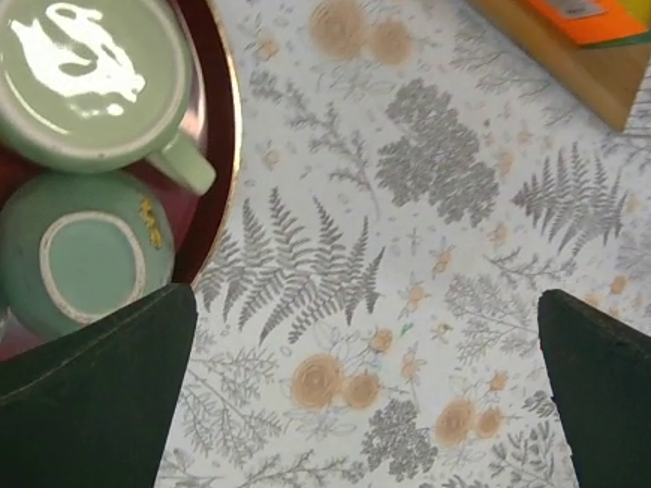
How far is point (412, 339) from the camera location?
0.450m

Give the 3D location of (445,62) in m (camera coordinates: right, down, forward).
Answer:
(0.087, -0.132, 0.416)

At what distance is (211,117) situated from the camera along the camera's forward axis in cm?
33.0

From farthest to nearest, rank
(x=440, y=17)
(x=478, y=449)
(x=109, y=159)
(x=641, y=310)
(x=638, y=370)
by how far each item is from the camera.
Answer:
1. (x=641, y=310)
2. (x=478, y=449)
3. (x=440, y=17)
4. (x=109, y=159)
5. (x=638, y=370)

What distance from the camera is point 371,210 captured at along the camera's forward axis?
0.410m

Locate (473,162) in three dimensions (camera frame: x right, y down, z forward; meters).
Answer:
(0.115, -0.063, 0.446)

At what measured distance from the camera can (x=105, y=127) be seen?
0.762 ft

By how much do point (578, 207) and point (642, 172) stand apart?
99mm

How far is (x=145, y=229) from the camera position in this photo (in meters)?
0.282

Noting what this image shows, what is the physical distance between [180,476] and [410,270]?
0.208 meters

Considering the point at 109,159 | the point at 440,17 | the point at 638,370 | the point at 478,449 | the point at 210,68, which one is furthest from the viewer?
the point at 478,449

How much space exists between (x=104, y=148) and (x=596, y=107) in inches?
16.32

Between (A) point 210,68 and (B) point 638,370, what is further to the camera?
(A) point 210,68

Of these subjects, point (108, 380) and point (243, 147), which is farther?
point (243, 147)

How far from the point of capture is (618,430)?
99 millimetres

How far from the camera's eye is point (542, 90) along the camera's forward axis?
0.468 metres

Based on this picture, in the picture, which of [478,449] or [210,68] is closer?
[210,68]

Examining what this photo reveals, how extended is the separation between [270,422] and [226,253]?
123mm

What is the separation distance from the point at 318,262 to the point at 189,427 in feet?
0.430

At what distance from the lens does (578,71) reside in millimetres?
465

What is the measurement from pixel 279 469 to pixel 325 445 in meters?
0.037

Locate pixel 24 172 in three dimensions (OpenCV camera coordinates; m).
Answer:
(-0.150, -0.036, 0.303)

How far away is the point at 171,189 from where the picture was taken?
13.25 inches
